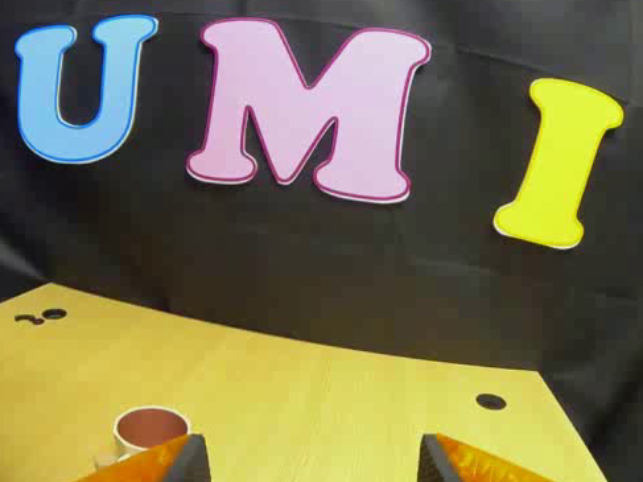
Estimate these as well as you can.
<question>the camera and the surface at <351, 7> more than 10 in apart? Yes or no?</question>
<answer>yes</answer>
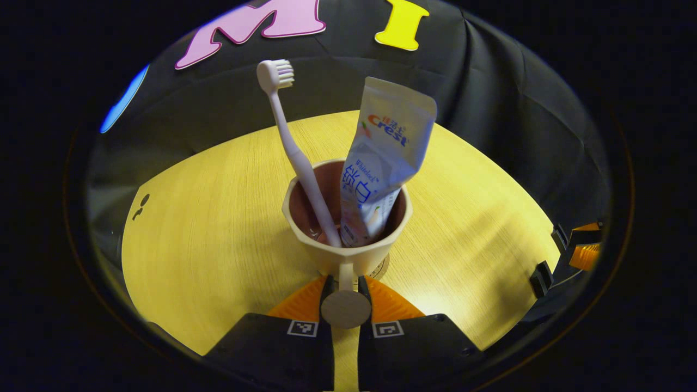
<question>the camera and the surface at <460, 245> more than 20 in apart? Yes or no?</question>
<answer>no</answer>
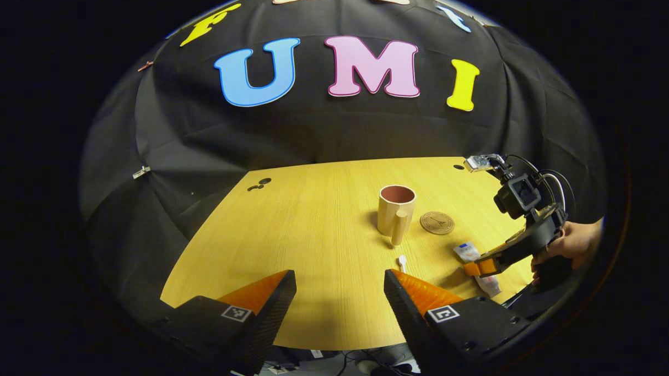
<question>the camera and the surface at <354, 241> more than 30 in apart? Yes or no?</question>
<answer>no</answer>
